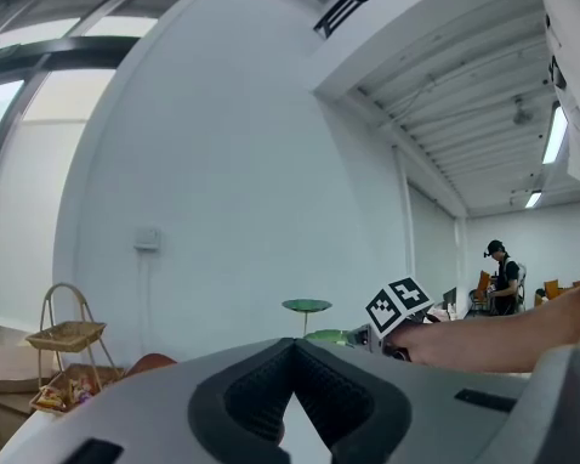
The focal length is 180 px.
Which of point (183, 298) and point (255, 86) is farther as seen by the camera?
point (255, 86)

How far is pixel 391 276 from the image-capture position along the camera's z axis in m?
1.38

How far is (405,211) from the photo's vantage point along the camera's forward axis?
1680 millimetres

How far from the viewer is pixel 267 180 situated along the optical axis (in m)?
0.89

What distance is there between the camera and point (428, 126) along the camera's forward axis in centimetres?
170.7

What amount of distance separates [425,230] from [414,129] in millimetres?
1426

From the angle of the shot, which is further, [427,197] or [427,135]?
[427,197]

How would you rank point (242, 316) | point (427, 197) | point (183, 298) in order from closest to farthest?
point (183, 298), point (242, 316), point (427, 197)

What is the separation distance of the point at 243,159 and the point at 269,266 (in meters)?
0.52

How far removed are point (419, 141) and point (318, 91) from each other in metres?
1.64

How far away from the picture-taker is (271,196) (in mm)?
890

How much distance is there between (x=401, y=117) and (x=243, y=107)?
170.2 cm

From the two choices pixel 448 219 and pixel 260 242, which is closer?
pixel 260 242

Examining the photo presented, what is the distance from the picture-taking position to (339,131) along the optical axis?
1.28m

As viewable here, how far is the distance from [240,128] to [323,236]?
72.3 centimetres

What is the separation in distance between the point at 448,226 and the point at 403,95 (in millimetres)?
3188

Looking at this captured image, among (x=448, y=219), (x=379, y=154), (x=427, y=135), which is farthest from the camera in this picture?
(x=448, y=219)

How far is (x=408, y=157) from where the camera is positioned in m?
1.95

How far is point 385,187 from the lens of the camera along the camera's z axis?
1533 millimetres

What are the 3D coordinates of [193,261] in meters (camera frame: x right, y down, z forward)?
(-0.377, 0.112, 0.661)

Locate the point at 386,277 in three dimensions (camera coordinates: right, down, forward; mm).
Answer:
(776, 357, 1337)

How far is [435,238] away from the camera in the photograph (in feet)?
8.48

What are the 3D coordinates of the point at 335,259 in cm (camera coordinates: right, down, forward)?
(26.9, 15.9, 105.1)
